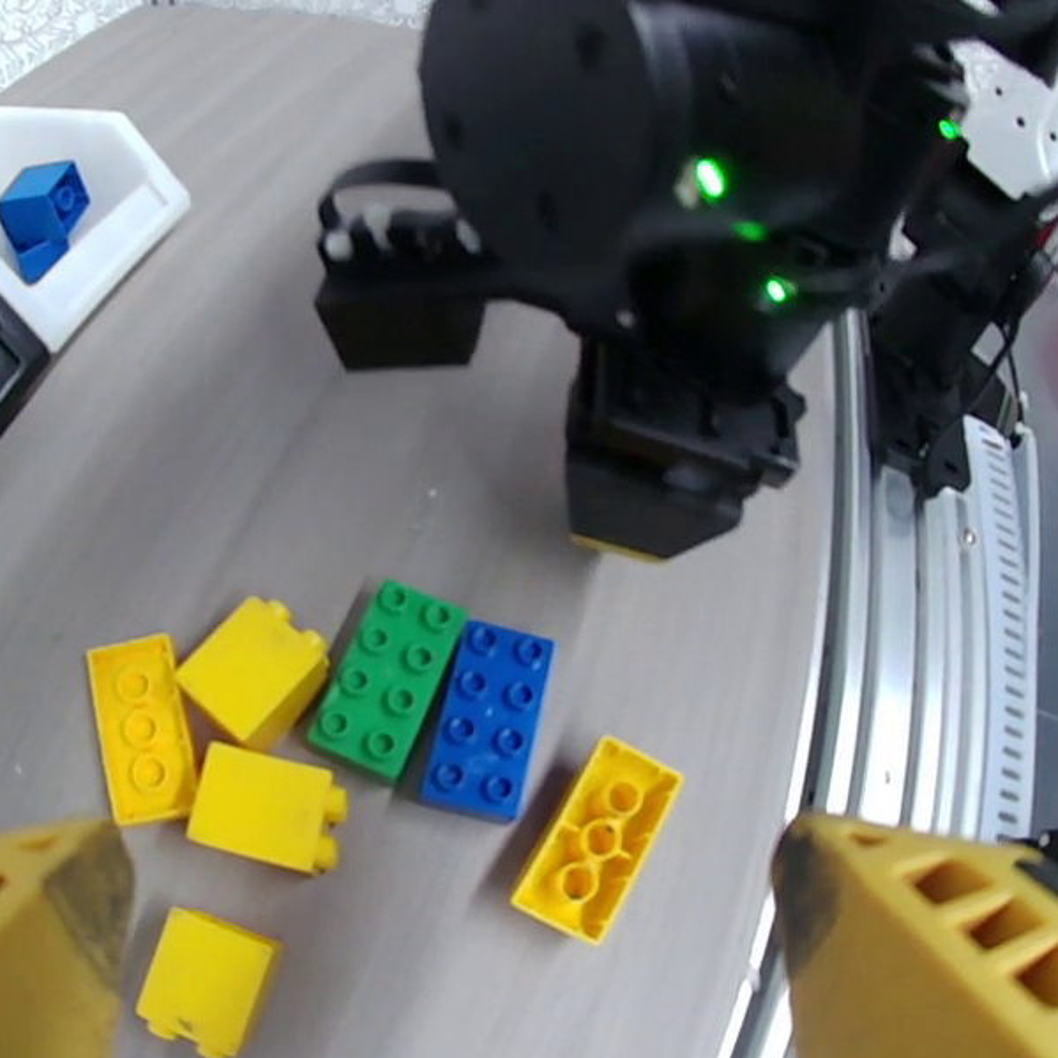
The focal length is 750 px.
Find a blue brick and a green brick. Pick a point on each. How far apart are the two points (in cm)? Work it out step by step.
Blue brick: pixel (483, 740), depth ≈ 22.8 cm
Green brick: pixel (391, 673), depth ≈ 23.8 cm
Difference in the image plane ≈ 3.6 cm
Depth difference = 23.8 - 22.8 = 1.0 cm
Distance = √(difference in the image plane² + depth difference²) = √(3.6² + 1.0²) = 3.7 cm
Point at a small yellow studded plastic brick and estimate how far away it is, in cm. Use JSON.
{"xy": [209, 979], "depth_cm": 17.1}
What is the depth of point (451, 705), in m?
0.233
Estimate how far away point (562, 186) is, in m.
0.098
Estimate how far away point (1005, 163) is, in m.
0.226
